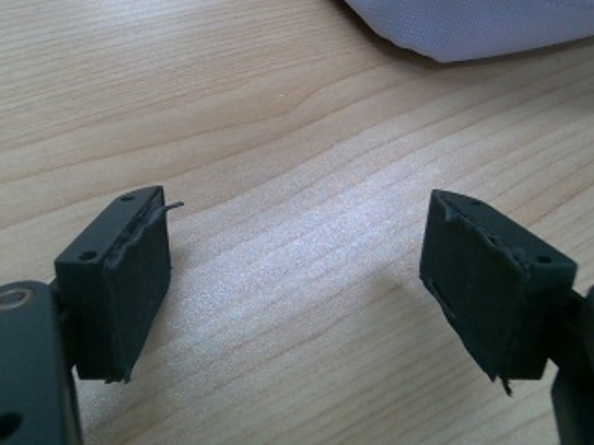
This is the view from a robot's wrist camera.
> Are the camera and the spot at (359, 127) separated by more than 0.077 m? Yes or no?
Yes.
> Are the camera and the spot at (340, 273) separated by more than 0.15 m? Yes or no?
No.
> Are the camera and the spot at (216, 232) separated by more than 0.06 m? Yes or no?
Yes.
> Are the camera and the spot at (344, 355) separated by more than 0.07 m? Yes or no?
Yes.
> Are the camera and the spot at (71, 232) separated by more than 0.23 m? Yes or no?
No.
